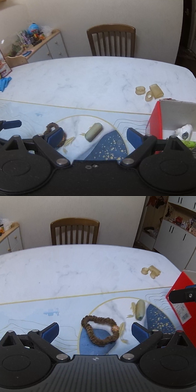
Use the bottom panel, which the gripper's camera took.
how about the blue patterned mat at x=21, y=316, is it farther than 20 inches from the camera No
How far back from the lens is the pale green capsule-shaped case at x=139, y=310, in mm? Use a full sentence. The z-distance from the camera to the pale green capsule-shaped case at x=139, y=310 is 244 millimeters.
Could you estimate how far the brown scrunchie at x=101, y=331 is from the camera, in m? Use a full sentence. The camera sees the brown scrunchie at x=101, y=331 at a depth of 0.215 meters.
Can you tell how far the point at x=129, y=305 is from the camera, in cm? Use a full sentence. The z-distance from the camera to the point at x=129, y=305 is 27.3 centimeters.
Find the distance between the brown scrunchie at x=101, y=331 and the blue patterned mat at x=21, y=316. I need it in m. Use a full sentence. Measured point to point, the brown scrunchie at x=101, y=331 and the blue patterned mat at x=21, y=316 are 0.180 meters apart.
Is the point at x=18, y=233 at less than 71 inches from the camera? Yes
